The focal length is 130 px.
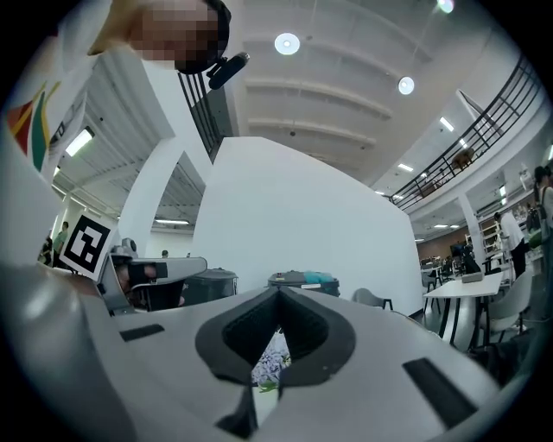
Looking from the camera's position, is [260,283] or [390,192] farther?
[390,192]

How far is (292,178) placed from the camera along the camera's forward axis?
6.833 feet

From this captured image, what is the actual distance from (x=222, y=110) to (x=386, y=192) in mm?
8439

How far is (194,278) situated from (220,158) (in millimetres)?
2154

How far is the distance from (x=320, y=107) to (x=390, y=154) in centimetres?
335.7

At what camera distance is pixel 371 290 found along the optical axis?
1516mm

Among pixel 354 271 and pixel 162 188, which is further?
pixel 354 271

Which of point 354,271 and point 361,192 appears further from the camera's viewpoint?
point 361,192

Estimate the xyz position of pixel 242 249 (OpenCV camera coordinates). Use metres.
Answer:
(-0.449, 0.358, 1.595)

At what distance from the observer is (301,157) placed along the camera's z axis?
2.31 metres

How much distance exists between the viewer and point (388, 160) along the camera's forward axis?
13.618ft

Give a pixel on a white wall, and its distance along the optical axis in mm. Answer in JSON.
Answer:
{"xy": [294, 225], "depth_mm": 1773}

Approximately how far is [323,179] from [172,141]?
7.306 feet

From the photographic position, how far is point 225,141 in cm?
236.4

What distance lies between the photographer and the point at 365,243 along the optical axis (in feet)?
5.84

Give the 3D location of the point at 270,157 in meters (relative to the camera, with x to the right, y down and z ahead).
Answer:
(-0.144, -1.167, 2.230)

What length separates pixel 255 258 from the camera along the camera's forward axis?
61.81 inches

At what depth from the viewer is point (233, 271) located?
1.49 m
